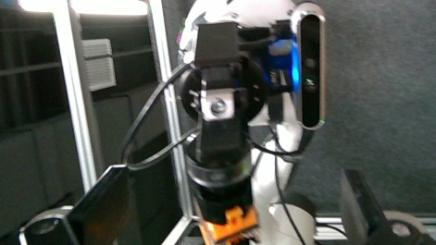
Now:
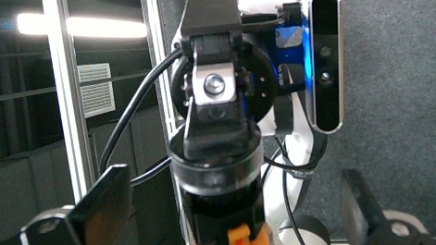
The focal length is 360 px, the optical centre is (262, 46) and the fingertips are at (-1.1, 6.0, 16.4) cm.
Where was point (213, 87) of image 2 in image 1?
[217, 106]
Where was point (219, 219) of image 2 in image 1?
[220, 203]
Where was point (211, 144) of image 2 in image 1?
[216, 152]
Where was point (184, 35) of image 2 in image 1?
[196, 65]
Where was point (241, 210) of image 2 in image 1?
[235, 197]
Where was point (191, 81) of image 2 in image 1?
[200, 100]
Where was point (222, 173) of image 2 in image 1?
[223, 173]
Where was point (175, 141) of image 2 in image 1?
[190, 148]
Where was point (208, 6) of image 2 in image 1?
[214, 36]
